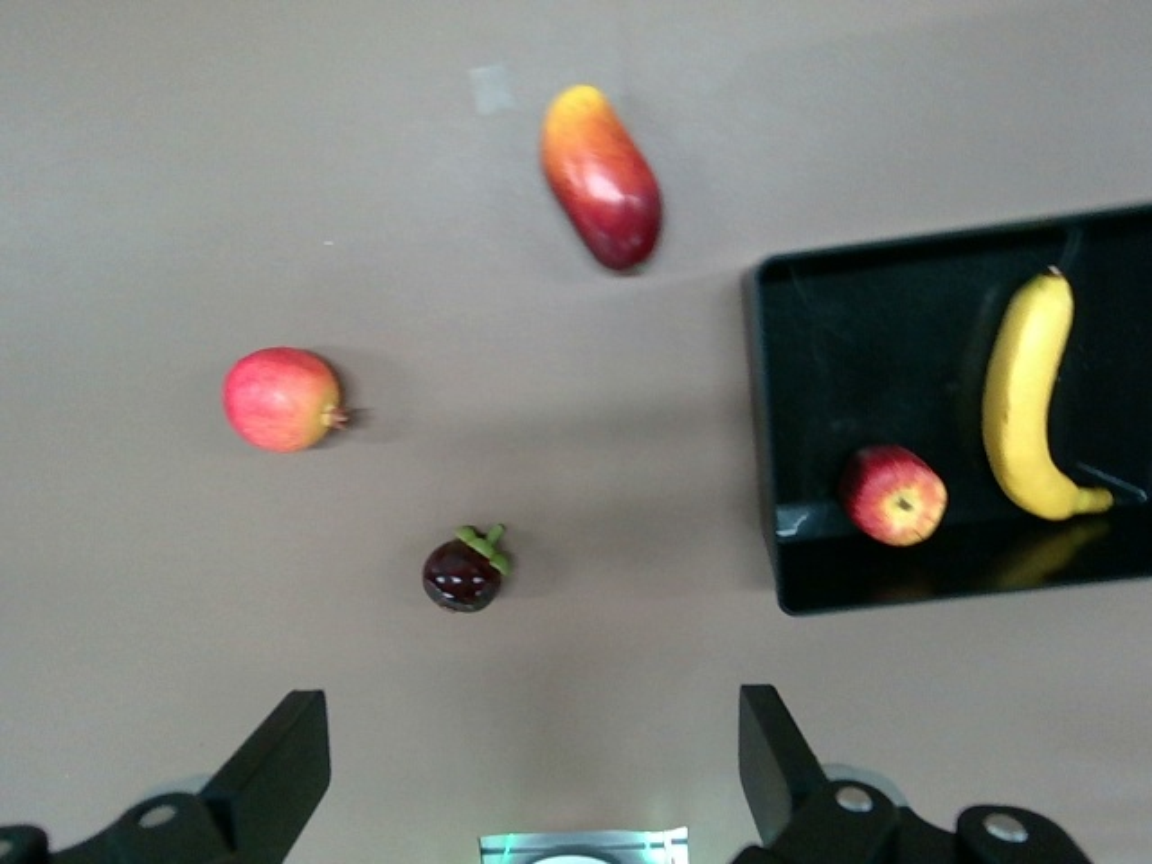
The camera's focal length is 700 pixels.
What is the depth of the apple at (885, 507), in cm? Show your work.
Physical size ≈ 6.5 cm
Edges: (871, 537), (912, 455)
Size in the image = √((912 − 871)² + (537 − 455)²) = 92 px
Depth = focal length × physical size ÷ size in the image = 700 × 6.5 ÷ 92 = 49.5 cm
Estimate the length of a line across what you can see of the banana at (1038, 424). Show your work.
Physical size ≈ 17.3 cm
Edges: (1013, 295), (1058, 519)
Size in the image = √((1058 − 1013)² + (519 − 295)²) = 228 px
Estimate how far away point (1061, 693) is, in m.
0.590
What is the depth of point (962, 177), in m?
0.485
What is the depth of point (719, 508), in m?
0.558
